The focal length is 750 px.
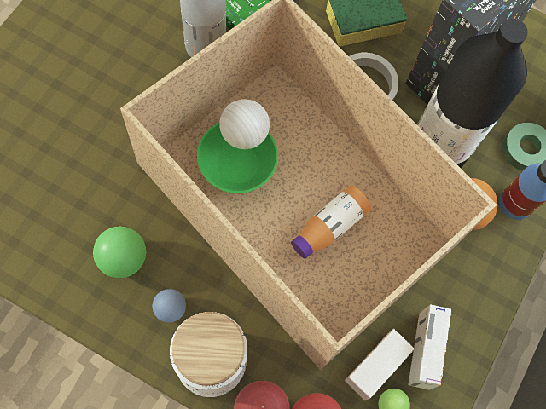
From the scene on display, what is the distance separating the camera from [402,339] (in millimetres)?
951

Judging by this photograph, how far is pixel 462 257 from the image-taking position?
1.03 metres

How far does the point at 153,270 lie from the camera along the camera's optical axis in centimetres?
100.6

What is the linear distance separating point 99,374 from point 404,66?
1.00 metres

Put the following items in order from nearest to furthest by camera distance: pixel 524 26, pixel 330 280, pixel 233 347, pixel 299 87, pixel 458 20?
pixel 524 26 < pixel 233 347 < pixel 458 20 < pixel 330 280 < pixel 299 87

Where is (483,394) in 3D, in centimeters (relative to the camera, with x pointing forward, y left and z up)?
(171.0, -48.4, -43.7)

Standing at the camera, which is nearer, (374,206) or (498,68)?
(498,68)

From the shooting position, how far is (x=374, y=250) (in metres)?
1.03

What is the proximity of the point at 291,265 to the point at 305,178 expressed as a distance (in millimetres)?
129

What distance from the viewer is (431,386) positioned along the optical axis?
939mm

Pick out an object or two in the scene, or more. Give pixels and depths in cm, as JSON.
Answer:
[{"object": "bottle", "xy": [531, 189], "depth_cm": 96.7}, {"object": "ball", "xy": [119, 252], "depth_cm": 94.5}]

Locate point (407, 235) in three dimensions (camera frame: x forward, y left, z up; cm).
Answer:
(103.6, -18.7, -4.3)

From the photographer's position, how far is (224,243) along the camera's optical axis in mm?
925

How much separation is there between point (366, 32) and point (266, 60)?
0.527 ft

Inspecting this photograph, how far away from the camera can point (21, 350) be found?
1695mm

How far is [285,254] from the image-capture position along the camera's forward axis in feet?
3.34

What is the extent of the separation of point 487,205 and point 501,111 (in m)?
0.12

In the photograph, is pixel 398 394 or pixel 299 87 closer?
pixel 398 394
